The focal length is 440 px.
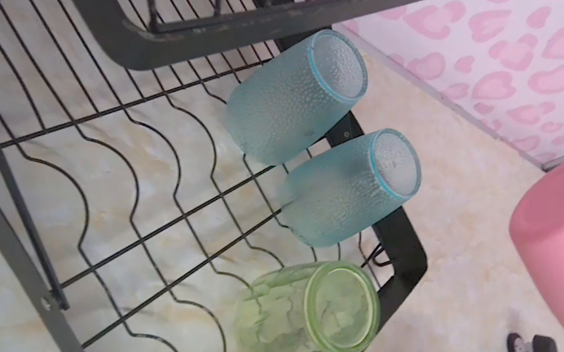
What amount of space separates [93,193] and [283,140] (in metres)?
0.140

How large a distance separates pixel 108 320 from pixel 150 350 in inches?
1.34

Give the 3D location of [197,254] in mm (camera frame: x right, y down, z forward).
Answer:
(-61, 57, 369)

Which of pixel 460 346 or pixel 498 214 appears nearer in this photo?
pixel 460 346

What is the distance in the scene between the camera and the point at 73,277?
32.1 cm

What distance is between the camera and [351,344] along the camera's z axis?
30.4 cm

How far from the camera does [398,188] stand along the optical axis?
0.337 meters

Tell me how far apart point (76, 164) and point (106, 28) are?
0.750 ft

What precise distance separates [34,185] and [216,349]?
0.529 ft

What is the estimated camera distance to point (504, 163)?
71.6 centimetres

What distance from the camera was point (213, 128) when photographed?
40.8 cm

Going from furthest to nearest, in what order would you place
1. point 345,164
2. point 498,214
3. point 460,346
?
point 498,214 > point 460,346 > point 345,164

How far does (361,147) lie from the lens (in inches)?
13.56

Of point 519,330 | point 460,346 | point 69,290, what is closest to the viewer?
point 69,290

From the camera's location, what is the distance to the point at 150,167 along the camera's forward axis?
1.217 ft

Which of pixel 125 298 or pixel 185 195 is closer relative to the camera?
pixel 125 298

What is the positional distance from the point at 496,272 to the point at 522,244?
18.78 inches

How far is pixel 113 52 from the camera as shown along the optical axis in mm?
141

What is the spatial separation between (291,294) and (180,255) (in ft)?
0.314

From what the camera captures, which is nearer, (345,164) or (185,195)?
(345,164)

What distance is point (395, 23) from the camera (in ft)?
1.942

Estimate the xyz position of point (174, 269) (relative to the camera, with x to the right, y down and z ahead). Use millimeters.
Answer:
(-75, 65, 358)

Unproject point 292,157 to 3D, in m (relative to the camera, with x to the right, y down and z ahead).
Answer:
(0.013, -0.016, 0.417)
